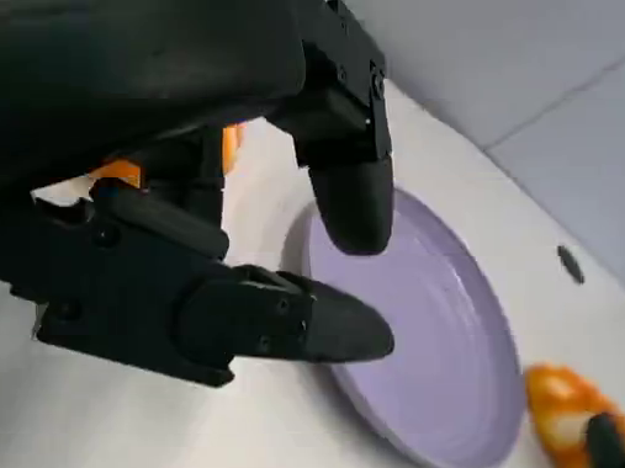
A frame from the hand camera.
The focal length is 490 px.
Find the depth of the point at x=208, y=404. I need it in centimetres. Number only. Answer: 21.7
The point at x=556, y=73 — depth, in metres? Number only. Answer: 0.553
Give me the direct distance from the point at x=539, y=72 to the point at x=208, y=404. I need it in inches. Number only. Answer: 20.8
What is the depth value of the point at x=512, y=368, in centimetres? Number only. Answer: 36.2
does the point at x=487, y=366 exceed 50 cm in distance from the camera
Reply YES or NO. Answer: NO.
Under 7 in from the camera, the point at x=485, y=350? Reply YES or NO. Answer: NO.
